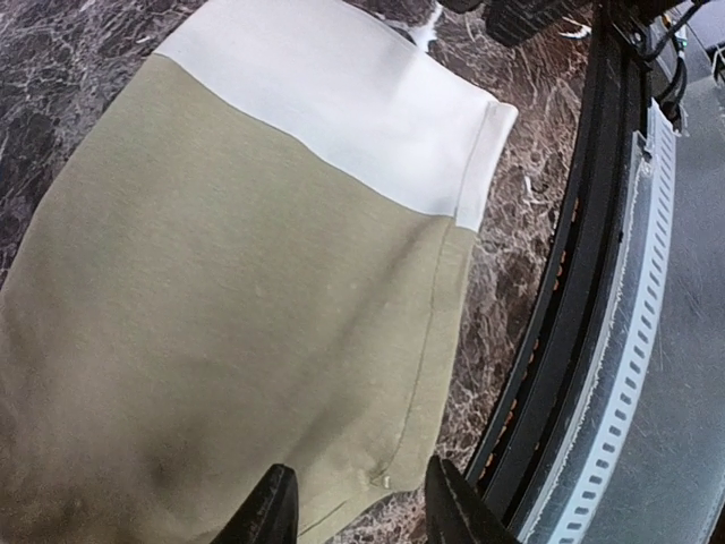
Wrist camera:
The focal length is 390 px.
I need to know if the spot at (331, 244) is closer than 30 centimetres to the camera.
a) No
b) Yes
b
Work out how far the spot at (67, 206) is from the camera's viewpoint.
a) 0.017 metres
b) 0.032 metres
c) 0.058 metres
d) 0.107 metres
d
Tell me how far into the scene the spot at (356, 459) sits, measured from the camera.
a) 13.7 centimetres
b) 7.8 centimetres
a
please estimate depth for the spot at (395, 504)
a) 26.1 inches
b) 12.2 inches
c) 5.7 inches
c
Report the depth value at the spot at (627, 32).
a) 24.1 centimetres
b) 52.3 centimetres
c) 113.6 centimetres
a
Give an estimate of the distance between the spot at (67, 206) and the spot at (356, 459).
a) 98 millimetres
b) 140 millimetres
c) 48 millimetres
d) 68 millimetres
b
